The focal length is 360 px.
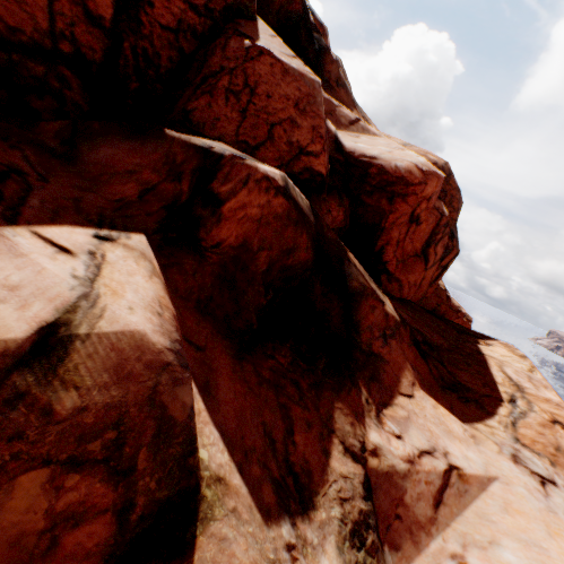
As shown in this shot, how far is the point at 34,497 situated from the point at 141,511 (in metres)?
1.18

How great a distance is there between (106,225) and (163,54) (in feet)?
28.0

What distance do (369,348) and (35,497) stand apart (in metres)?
8.40

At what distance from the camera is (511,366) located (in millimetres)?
14078

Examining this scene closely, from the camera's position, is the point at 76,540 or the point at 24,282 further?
the point at 24,282

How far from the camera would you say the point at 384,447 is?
798cm

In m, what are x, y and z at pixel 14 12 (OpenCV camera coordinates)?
(-6.80, -6.78, 9.65)

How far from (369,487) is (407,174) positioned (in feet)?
36.5

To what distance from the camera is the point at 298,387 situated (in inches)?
305

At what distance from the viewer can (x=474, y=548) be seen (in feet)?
24.0

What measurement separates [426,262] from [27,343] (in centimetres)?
1752

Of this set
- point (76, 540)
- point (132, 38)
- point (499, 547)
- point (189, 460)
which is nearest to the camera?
point (76, 540)

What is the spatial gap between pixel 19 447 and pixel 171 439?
1.58 m

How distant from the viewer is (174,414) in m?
4.46

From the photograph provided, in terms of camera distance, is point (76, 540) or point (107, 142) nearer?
point (76, 540)

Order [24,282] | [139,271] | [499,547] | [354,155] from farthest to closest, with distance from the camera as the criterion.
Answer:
[354,155] > [499,547] > [139,271] > [24,282]

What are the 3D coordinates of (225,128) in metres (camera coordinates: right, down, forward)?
(-1.72, -4.64, 11.36)

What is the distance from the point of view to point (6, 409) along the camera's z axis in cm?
334

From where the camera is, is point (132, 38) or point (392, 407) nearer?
point (392, 407)

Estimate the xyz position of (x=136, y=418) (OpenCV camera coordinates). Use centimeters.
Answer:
(-168, 159, 407)

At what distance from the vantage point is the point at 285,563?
189 inches

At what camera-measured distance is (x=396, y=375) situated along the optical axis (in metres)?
10.4

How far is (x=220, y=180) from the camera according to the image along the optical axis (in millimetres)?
7875
